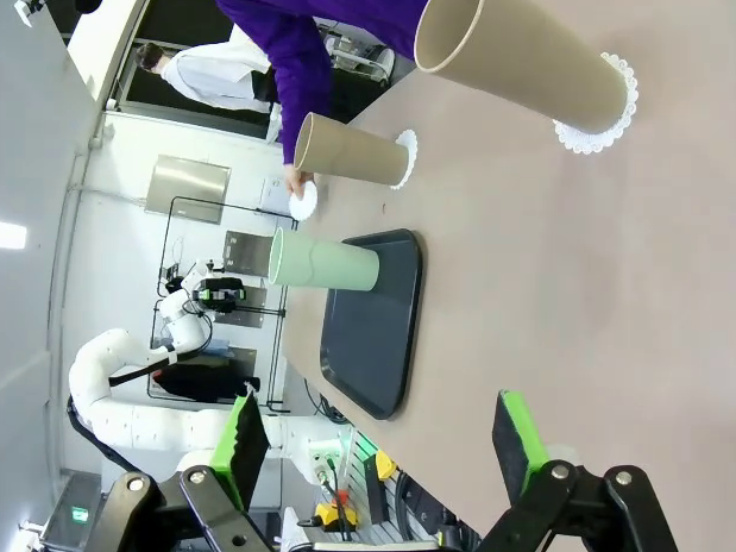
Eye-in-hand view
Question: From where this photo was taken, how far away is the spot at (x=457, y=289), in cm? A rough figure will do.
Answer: The depth is 47 cm.

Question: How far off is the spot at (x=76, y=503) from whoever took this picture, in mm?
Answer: Somewhere near 3258 mm.

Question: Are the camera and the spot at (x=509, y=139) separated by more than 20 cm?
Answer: Yes.

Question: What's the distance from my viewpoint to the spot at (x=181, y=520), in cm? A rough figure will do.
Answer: Maybe 9 cm.

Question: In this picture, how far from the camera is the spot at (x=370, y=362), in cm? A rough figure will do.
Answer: 64 cm.

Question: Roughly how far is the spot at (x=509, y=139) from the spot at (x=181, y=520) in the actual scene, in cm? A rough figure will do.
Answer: Roughly 43 cm.

